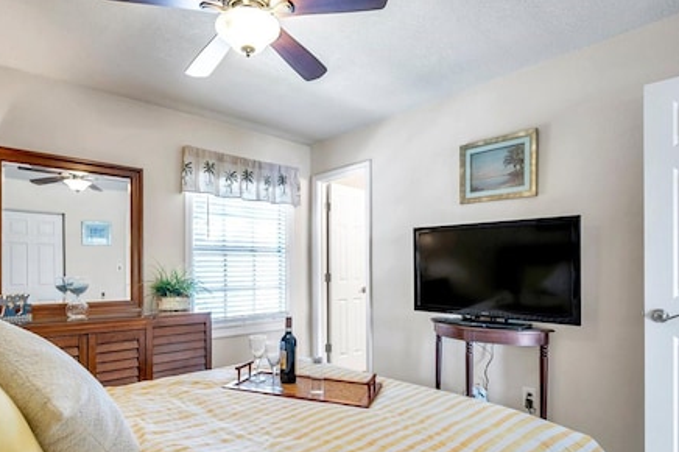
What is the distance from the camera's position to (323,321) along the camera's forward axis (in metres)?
4.48

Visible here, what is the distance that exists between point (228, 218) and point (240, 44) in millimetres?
2280

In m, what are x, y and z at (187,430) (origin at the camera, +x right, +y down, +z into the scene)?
(-0.49, 0.65, 1.23)

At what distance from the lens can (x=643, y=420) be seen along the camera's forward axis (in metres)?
2.50

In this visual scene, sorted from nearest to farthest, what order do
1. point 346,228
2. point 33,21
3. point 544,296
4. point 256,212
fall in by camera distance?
point 33,21
point 544,296
point 256,212
point 346,228

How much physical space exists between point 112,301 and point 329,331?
2.29m

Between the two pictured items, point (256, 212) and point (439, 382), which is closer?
point (439, 382)

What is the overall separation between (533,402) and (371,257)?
1.76 meters

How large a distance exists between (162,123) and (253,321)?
6.37ft

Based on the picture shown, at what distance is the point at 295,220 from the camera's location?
4.44 m

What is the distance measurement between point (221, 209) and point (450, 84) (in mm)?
2163

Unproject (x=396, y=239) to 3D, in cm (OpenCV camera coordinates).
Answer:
(49, 14, 387)

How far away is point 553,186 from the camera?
303cm

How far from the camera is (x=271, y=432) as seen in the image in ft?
4.10

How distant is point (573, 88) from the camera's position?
2.99 metres

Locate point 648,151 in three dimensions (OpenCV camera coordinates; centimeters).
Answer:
(159, -37, 246)

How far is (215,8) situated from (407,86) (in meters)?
1.87

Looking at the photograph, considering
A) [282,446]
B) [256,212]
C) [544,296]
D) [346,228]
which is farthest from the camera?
[346,228]

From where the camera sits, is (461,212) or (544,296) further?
(461,212)

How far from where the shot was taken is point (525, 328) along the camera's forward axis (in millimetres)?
2861

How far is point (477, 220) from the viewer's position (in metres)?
3.35

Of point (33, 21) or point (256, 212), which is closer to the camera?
point (33, 21)

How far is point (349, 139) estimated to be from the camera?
435cm
